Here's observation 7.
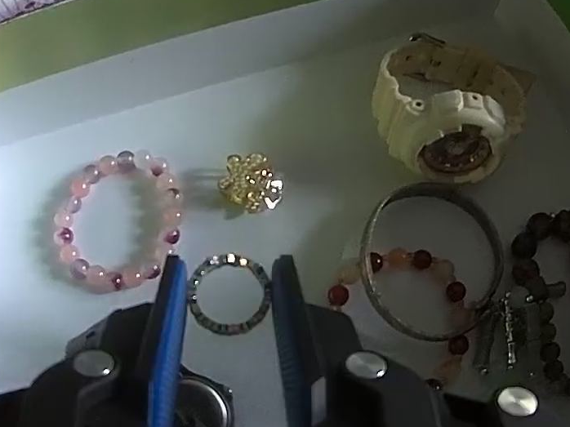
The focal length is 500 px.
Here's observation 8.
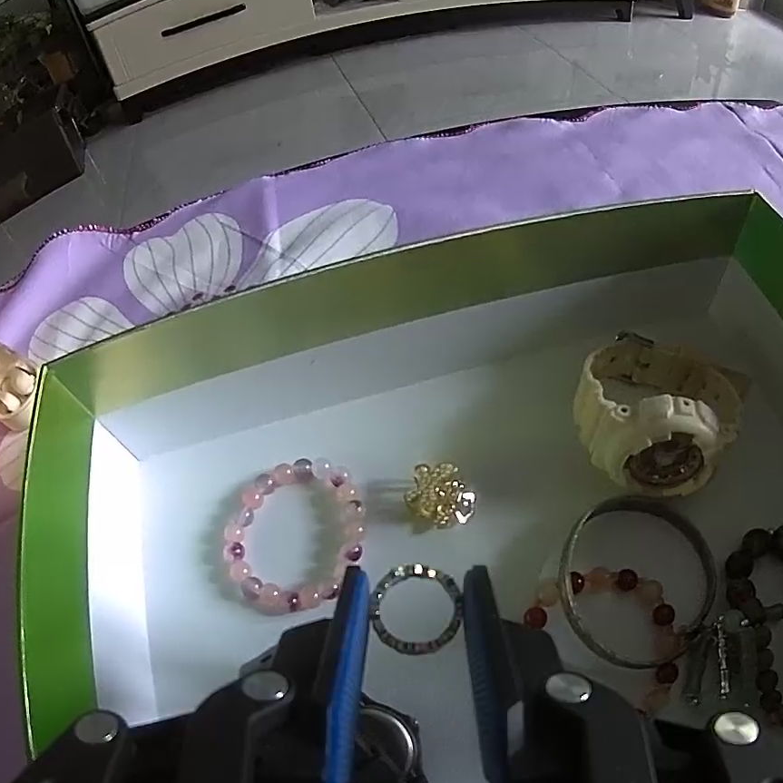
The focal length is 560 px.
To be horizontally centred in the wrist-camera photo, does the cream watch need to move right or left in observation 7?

left

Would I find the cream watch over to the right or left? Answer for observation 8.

right

